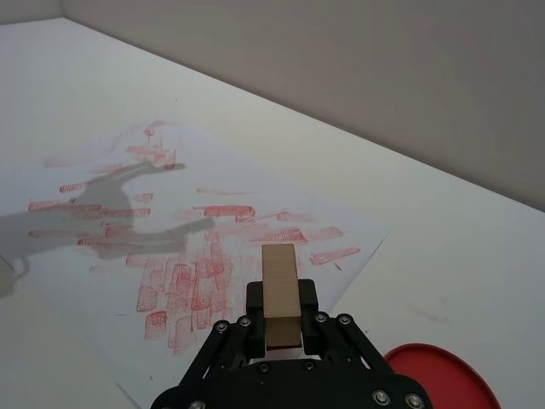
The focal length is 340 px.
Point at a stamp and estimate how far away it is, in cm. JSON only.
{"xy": [280, 289], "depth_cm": 15.8}
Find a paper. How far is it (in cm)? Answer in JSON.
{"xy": [196, 256], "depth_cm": 24.7}
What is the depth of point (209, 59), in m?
0.50
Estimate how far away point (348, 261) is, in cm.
25.5
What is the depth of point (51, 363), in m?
0.18
